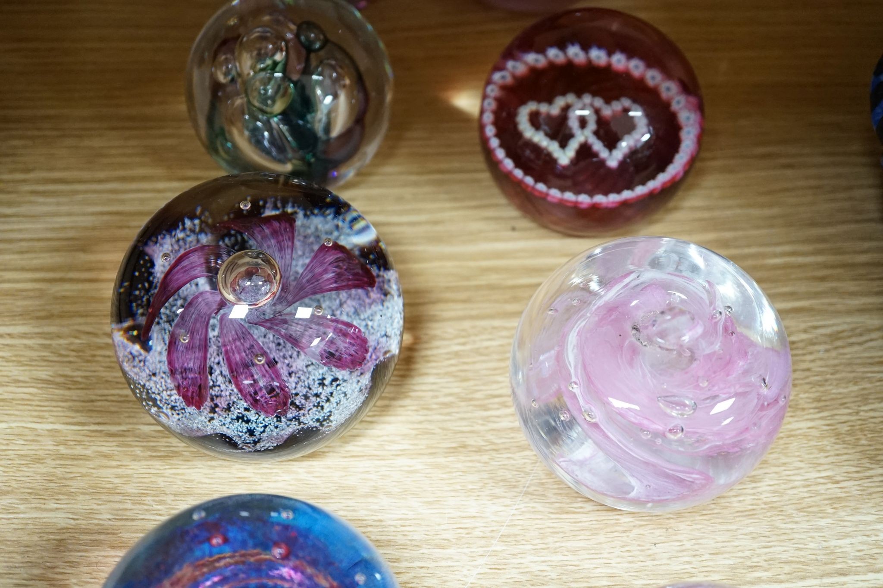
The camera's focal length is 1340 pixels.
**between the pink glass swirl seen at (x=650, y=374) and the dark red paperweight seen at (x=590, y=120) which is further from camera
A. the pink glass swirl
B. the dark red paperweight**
B

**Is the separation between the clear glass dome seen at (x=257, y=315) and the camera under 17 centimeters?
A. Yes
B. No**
B

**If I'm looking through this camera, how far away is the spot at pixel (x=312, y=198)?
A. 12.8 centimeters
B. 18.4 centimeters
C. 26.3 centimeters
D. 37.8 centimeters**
D

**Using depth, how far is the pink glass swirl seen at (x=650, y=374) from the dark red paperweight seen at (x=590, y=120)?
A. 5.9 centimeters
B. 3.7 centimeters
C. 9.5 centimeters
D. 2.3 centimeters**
C

